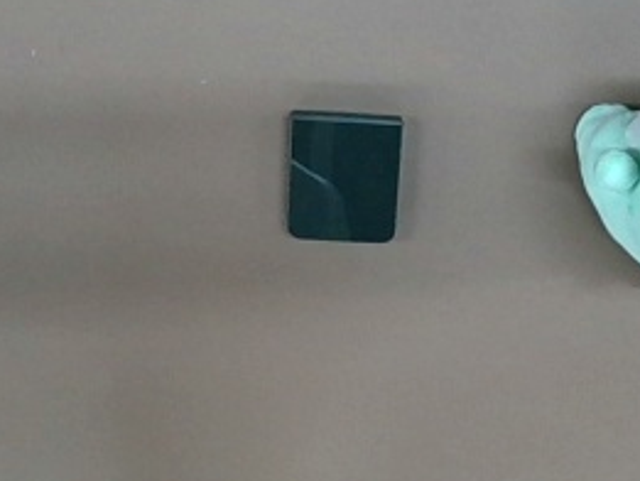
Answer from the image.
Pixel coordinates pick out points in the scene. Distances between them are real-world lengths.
pixel 158,114 → pixel 1,163 length:
11.2 cm.
straight-line distance pixel 266,146 to pixel 388,479:
26.0 cm.
point-to-point distance pixel 324,30–pixel 204,246:
16.6 cm.
distance camera to pixel 204,246:
64.7 cm.
estimated depth of pixel 158,114:
62.1 cm.
